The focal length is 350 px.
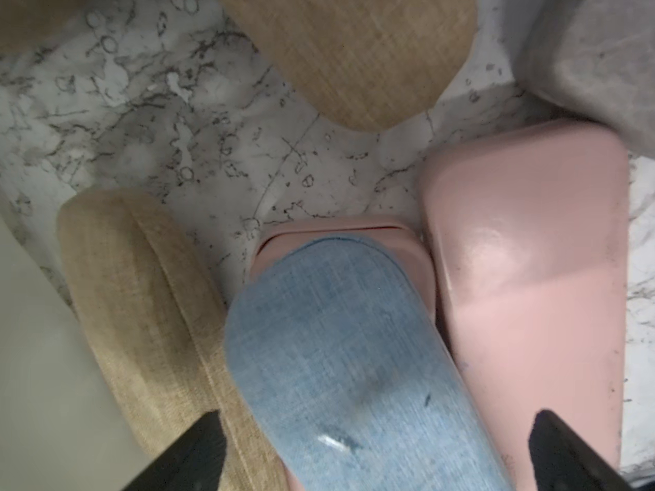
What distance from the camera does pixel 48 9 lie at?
0.106 m

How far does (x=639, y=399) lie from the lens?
170 mm

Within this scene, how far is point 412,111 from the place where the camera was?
97 mm

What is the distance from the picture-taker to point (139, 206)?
110mm

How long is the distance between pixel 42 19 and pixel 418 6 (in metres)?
0.107

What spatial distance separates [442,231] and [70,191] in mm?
143

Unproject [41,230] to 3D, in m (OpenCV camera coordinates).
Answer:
(-0.115, -0.006, 0.157)

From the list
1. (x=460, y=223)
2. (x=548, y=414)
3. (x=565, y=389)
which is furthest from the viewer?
(x=565, y=389)

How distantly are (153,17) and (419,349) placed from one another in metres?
0.131

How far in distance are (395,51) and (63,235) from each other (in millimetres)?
103

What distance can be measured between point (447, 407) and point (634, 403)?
0.491ft

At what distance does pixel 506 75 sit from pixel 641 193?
76 mm

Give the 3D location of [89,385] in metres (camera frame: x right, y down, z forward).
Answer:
(-0.095, 0.053, 0.156)

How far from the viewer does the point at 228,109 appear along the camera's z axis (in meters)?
0.129

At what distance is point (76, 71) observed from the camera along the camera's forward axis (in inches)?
5.10

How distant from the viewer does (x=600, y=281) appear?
110 mm

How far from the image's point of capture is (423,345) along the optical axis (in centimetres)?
9.6

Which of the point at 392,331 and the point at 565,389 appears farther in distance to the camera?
the point at 565,389

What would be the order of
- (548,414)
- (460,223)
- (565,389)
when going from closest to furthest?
(548,414), (460,223), (565,389)

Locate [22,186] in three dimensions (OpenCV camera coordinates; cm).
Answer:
(-11.7, -2.2, 14.9)

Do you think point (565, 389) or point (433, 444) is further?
point (565, 389)

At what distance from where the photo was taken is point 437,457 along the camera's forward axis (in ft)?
0.351

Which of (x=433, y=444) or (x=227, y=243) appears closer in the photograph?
(x=433, y=444)
